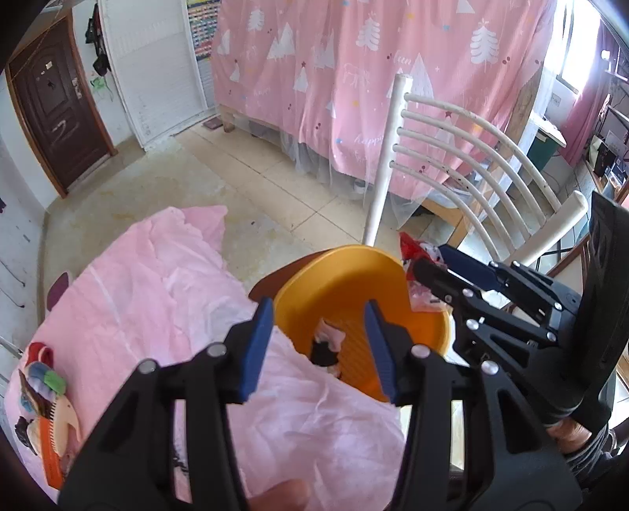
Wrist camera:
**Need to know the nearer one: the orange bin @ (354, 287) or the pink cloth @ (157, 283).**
the pink cloth

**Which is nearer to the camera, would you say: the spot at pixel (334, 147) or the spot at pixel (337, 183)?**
the spot at pixel (334, 147)

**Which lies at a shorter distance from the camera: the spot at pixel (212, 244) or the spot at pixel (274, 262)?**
the spot at pixel (212, 244)

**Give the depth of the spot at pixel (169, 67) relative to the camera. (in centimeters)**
around 139.8 cm

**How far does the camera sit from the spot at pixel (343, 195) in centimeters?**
around 128.2 cm

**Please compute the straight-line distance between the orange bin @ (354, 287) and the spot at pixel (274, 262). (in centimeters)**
around 72.7 cm

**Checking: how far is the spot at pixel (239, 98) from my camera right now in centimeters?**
around 138.3 cm

